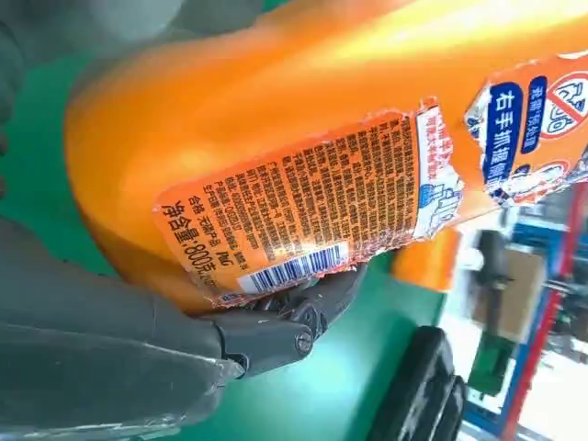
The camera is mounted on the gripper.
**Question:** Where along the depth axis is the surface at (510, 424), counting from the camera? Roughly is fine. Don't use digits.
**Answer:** two hundred nine centimetres

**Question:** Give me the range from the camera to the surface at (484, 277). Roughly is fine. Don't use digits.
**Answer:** eighty-eight centimetres

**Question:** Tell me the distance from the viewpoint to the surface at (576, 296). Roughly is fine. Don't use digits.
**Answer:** three hundred twenty-one centimetres

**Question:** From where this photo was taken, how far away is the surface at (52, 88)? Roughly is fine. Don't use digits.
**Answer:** seventeen centimetres

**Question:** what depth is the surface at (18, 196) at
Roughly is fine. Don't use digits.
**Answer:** seventeen centimetres

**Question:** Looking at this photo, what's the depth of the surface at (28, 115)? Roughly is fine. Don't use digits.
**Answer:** seventeen centimetres

